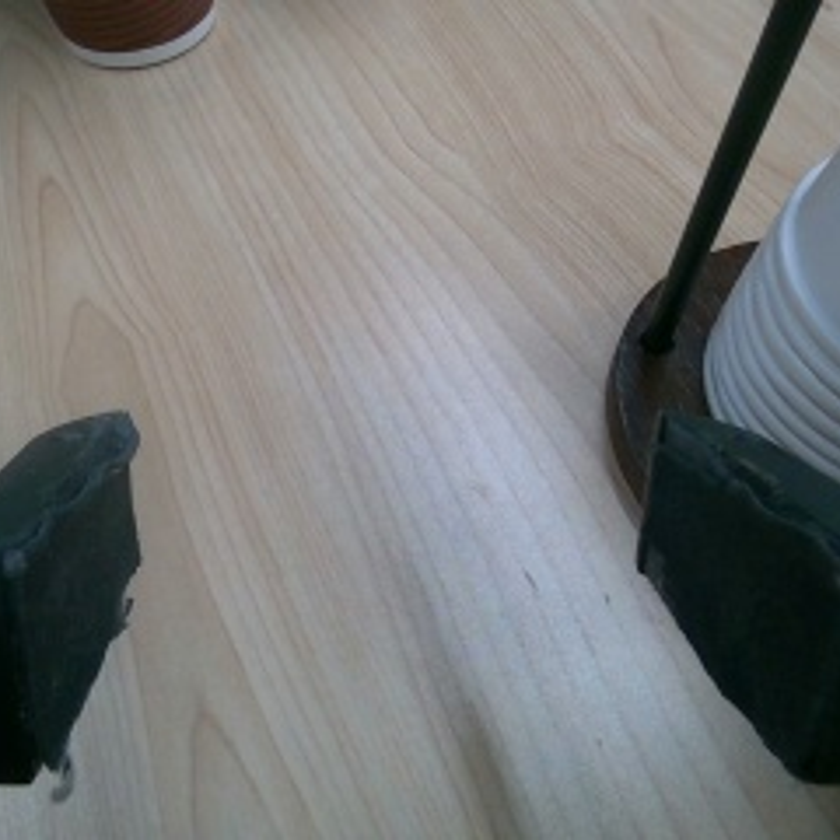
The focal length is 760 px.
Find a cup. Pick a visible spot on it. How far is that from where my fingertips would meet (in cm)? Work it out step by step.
Where the fingertips would meet: pixel (387, 463), depth ≈ 11.2 cm
Cup: pixel (131, 36), depth ≈ 27.7 cm
Forward = object depth - fingertip depth = 27.7 - 11.2 = 16.5 cm
Right of the fingertips ≈ -8.0 cm
Down from the fingertips ≈ -14.6 cm
Total distance = √(forward² + right² + down²) = √(16.5² + (-8.0)² + (-14.6)²) = 23.4 cm
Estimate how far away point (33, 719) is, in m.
0.070
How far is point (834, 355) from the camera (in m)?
0.136
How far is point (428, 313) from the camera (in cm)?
21.7
